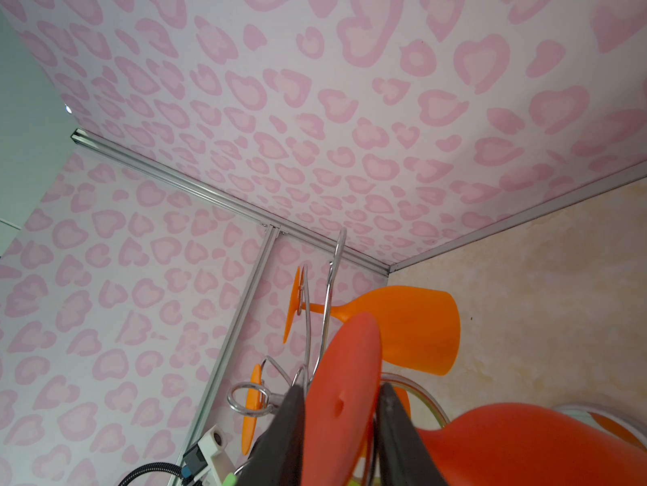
The surface at column 153, row 170 and the surface at column 189, row 45 are 44.9 cm apart.
Comparing how far the surface at column 153, row 170 and the surface at column 152, row 66 are from the camera, the nearer is the surface at column 152, row 66.
The depth of the surface at column 189, row 45 is 43.3 cm.
The real-world distance between the surface at column 77, row 427 and the surface at column 178, row 69 is approximately 74.7 cm.
Weighing the surface at column 614, row 179 against the surface at column 77, row 427 for camera distance, the nearer is the surface at column 614, row 179.
In this image, the depth of the surface at column 178, row 69 is roughly 48.1 cm.
